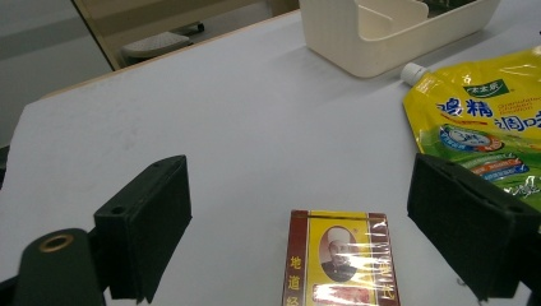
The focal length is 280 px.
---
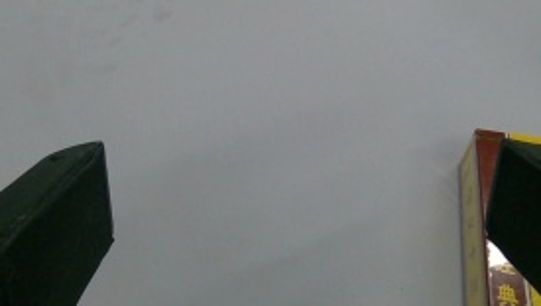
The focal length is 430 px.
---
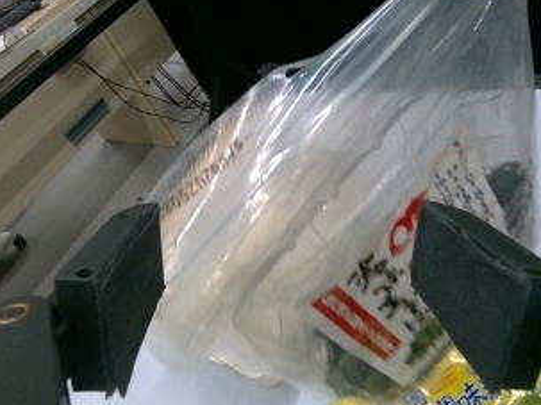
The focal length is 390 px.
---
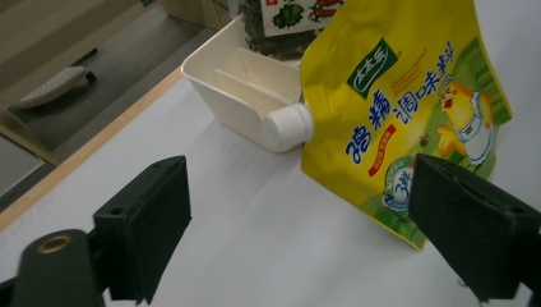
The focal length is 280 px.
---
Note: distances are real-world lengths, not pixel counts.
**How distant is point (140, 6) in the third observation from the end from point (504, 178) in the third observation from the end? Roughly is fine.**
25 cm

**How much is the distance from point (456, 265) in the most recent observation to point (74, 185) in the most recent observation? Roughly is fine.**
Roughly 43 cm in a straight line.

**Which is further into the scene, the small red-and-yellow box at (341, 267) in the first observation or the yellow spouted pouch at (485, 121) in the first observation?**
The yellow spouted pouch, it's more distant.

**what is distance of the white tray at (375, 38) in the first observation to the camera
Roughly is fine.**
About 30 cm.

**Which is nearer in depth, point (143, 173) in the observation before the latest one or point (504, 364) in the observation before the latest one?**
Point (504, 364) in the observation before the latest one is closer.

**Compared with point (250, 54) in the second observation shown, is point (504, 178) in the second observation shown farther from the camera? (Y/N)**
N.

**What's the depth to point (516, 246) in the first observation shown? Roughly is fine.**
About 6 cm from the camera.

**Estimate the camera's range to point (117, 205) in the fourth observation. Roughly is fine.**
Its depth is about 7 cm.

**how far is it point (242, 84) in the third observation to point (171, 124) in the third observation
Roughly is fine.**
Roughly 41 cm.

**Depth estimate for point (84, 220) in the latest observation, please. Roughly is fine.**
Its depth is about 33 cm.

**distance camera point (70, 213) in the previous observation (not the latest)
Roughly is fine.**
175 cm or so.

